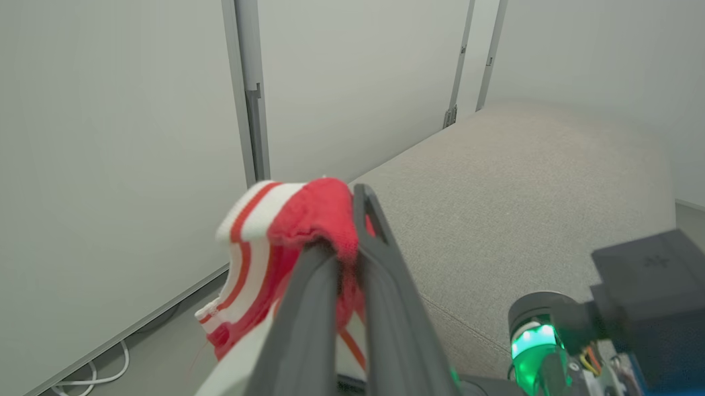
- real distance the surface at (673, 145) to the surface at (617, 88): 0.284m
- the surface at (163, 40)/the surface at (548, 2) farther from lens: the surface at (548, 2)
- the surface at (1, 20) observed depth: 0.370m
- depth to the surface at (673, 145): 1.110m
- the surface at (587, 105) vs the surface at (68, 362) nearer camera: the surface at (68, 362)
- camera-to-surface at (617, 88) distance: 1.133m
